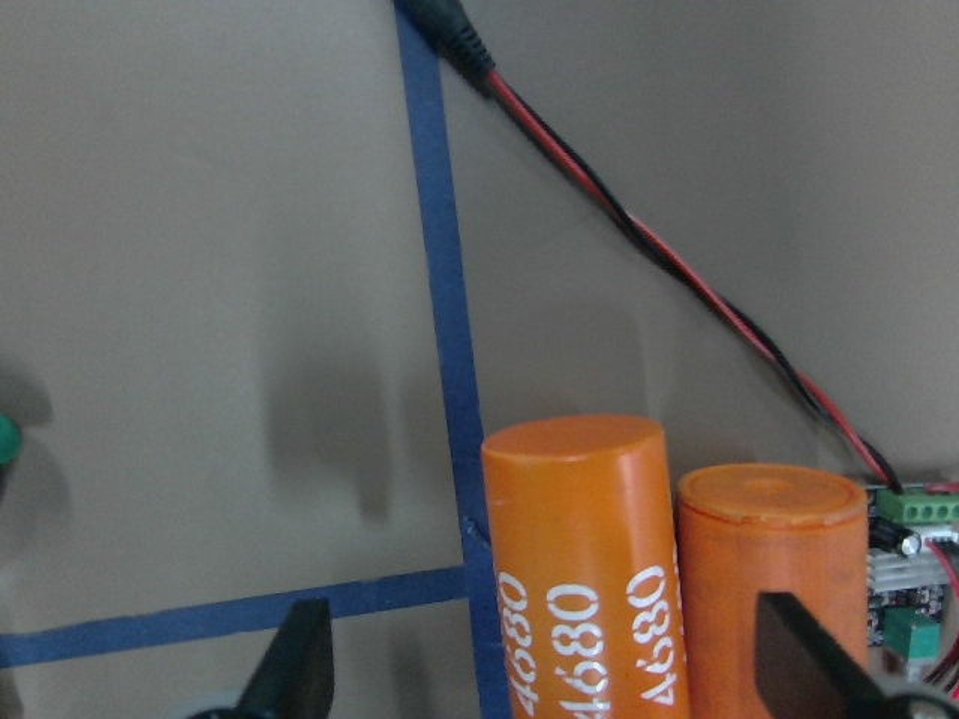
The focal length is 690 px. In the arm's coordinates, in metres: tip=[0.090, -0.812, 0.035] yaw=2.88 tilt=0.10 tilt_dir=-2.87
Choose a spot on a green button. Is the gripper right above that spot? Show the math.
Green button: at (11, 441)
Where the gripper would land: (537, 611)
Gap right in the image ≈ -0.133 m
Gap up in the image ≈ 0.039 m
Image right, in the arm's axes = (cos(yaw), sin(yaw)) = (cos(2.88), sin(2.88)) = (-0.966, 0.259)
Image up, in the arm's axes = (-sin(yaw), cos(yaw)) = (-0.259, -0.966)
Move = gap right × image right + gap up × image up = -0.133 × (-0.966, 0.259) + 0.039 × (-0.259, -0.966) = (0.118, -0.072) m
Target = tip + move = (0.090, -0.812) + (0.118, -0.072) = (0.208, -0.884) m
Length of the move = √(0.118² + (-0.072)²) = 0.138 m
Lined up (within 0.02 m)? 0.138 ≥ 0.02, so no
